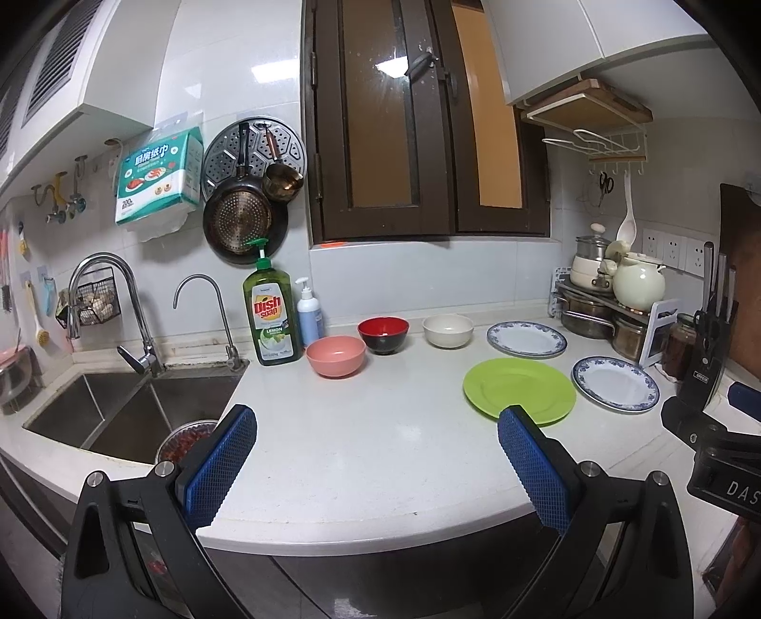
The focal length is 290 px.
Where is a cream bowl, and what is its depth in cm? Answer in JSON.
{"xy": [450, 336], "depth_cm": 64.6}
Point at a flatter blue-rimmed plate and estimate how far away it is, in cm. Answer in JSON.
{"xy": [532, 340], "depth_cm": 68.1}
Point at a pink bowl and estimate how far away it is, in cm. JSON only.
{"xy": [339, 349], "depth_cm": 65.6}
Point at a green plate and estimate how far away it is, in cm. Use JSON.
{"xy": [495, 385], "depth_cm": 51.1}
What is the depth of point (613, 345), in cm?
58.9
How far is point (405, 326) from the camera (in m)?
0.689
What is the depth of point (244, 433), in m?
0.097
